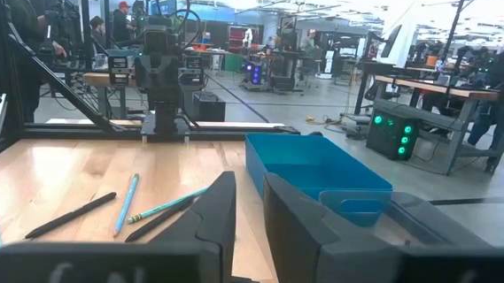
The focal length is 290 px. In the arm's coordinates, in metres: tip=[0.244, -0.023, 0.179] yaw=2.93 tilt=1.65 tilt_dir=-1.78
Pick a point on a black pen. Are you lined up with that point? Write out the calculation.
Black pen: at (95, 203)
Where the gripper would land if lowered straight down: below the image
Error right in the image ≈ -0.191 m
Error up in the image ≈ 0.295 m
Image right, in the arm's axes = (cos(yaw), sin(yaw)) = (cos(2.93), sin(2.93)) = (-0.978, 0.210)
Image up, in the arm's axes = (-sin(yaw), cos(yaw)) = (-0.210, -0.978)
Move = error right × image right + error up × image up = -0.191 × (-0.978, 0.210) + 0.295 × (-0.210, -0.978) = (0.125, -0.329) m
Target = tip + move = (0.244, -0.023) + (0.125, -0.329) = (0.369, -0.352) m
Distance to move = √(0.125² + (-0.329)²) = 0.352 m
Lined up (within 0.02 m)? 0.352 ≥ 0.02, so no
